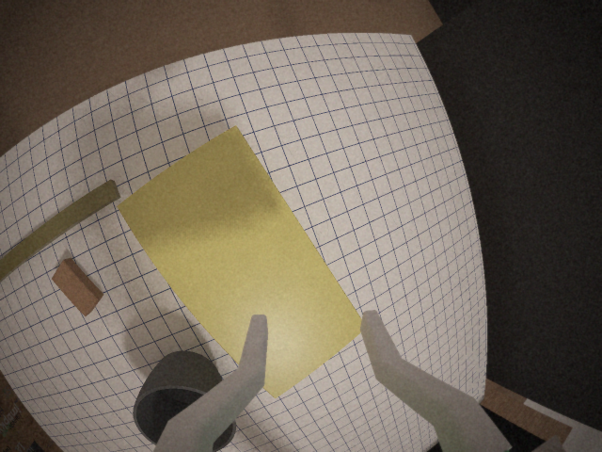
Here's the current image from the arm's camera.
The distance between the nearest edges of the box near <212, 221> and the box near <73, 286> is 0.082 meters.
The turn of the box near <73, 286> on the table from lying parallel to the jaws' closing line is 46 degrees.
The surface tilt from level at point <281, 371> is 0 degrees.
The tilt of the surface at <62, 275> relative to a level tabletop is 0 degrees.
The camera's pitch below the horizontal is 71 degrees.
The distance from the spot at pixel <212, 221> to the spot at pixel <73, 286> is 0.158 meters.
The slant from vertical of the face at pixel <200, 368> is 7 degrees.
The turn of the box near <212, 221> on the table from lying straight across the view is 56 degrees.
